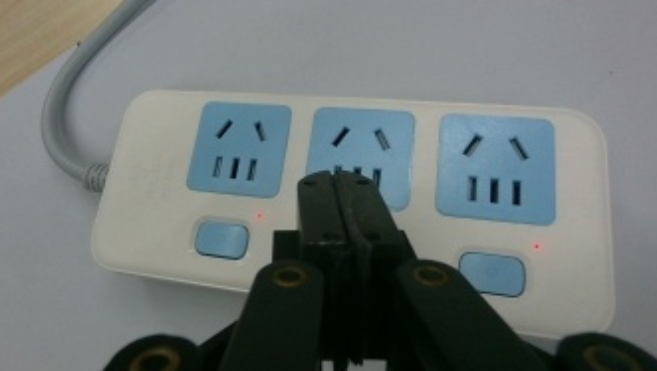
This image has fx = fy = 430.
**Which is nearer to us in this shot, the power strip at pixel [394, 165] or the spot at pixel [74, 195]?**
the power strip at pixel [394, 165]

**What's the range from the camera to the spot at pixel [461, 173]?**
5.4 inches

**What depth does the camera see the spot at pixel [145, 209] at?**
5.8 inches

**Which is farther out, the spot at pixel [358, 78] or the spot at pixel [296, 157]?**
the spot at pixel [358, 78]

